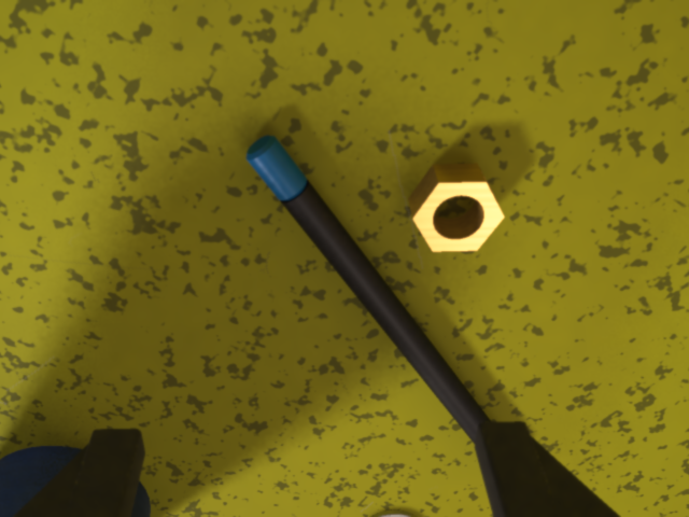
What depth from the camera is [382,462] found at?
238mm

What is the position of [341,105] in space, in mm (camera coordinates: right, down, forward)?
(-1, -36, 166)

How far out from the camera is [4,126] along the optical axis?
0.165 meters

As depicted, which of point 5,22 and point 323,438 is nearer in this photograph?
point 5,22

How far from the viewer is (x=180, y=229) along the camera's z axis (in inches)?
7.22

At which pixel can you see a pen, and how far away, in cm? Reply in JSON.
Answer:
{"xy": [363, 279], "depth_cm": 18.5}

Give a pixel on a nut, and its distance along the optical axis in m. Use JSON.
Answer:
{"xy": [461, 226], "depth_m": 0.181}

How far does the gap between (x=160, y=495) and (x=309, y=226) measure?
126mm

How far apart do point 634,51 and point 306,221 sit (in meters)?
0.084

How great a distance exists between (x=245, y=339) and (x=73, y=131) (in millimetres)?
76

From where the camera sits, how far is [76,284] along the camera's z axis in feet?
0.629

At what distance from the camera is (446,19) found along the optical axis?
15.7 cm

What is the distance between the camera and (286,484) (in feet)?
0.795

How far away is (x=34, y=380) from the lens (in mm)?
211

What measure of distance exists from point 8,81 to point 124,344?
0.265ft

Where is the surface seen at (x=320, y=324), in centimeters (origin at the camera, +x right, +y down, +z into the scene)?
(-0.7, 1.9, 20.3)

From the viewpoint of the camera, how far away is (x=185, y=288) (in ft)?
0.637

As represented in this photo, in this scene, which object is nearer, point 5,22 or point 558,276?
point 5,22
